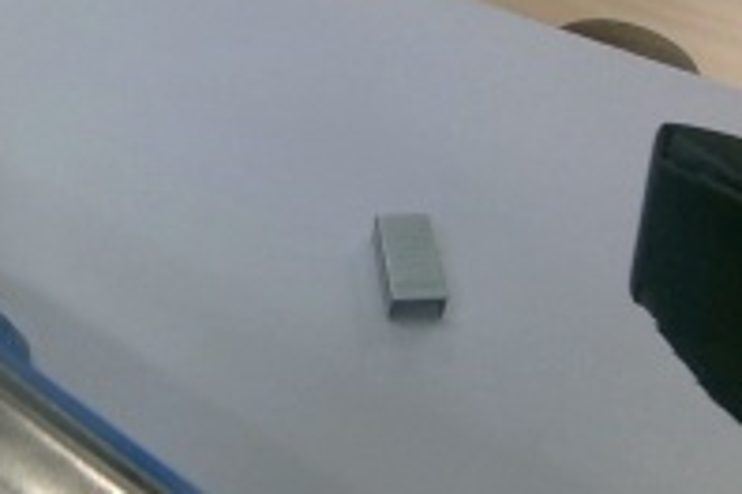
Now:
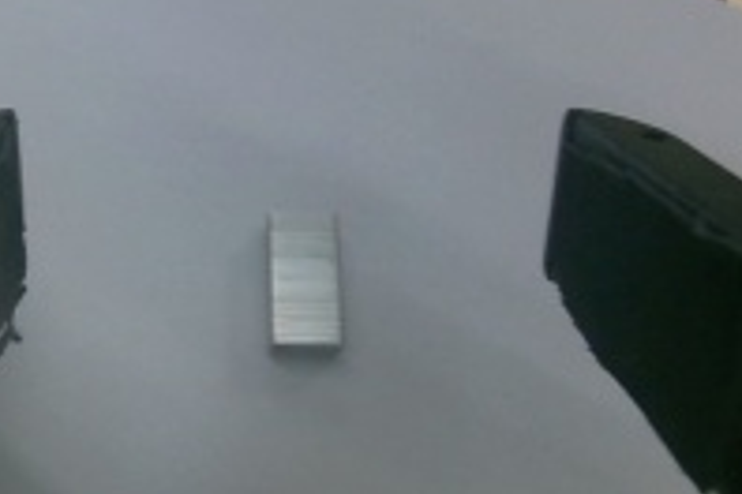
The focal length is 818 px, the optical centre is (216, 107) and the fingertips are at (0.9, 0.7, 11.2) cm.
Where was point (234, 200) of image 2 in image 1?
[334, 205]
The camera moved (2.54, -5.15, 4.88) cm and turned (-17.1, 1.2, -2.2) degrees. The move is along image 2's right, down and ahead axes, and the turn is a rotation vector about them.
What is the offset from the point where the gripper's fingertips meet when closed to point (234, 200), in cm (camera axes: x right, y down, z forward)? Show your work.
Match in image 1: (334, 205)
Lens distortion: small
With the camera's turn undone = (334, 205) rotated by (17.1, -1.2, 2.2) degrees = (318, -37)
Disparity in y = -37 − 200 = -237 px
Pixels from centre = -37 − 107 = -144 px
Depth = (focal length × move down − pixels from centre × move ahead) ÷ disparity = (818 × (-5.15) − (-144) × 4.88) ÷ (-237) = (-4212.7 − (-702.72)) ÷ (-237) = -3509.98 ÷ (-237) = 14.8 cm
Right of the camera = (x − centre x) × depth ÷ focal length = (234 − 216) × 14.8 ÷ 818 = 0.3 cm
Down from the camera = (y − centre y) × depth ÷ focal length = (200 − 107) × 14.8 ÷ 818 = 1.7 cm
Offset = (right, down, depth) − fingertips = (0.3, 1.7, 14.8) − (0.9, 0.7, 11.2) = (-0.6, 1.0, 3.6) cm
Between the fingers? no
